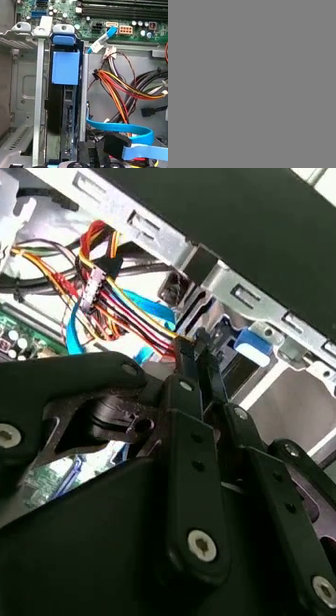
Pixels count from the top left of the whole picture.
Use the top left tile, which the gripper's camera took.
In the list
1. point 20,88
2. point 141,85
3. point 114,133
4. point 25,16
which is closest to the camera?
point 114,133

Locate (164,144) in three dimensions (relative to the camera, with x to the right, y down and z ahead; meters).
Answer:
(0.123, 0.092, 0.338)

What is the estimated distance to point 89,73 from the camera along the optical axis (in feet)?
1.084

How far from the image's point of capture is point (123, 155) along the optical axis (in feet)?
0.431

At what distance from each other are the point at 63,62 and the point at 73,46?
0.058ft

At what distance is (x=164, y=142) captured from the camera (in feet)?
1.128

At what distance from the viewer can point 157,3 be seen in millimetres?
317

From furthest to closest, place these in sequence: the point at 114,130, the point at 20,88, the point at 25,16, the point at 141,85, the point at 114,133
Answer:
the point at 20,88 → the point at 25,16 → the point at 141,85 → the point at 114,130 → the point at 114,133

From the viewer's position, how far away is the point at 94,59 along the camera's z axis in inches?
13.05

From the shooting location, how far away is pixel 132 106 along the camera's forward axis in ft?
0.926

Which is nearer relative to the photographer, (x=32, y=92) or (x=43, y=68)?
(x=43, y=68)

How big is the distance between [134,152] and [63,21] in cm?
23.5

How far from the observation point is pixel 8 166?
0.629ft

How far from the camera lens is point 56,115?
0.603ft

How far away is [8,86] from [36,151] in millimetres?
156

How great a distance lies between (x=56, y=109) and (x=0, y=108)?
0.122 meters

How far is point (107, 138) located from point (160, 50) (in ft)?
0.786

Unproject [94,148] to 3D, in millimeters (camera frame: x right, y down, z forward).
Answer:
(7, 43, 145)

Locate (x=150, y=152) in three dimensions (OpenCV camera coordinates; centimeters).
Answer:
(4.1, 4.2, 13.7)

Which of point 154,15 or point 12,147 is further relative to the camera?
point 154,15

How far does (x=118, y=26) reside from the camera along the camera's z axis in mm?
317

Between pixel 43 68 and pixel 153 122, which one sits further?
pixel 153 122

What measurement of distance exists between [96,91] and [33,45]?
0.127 m
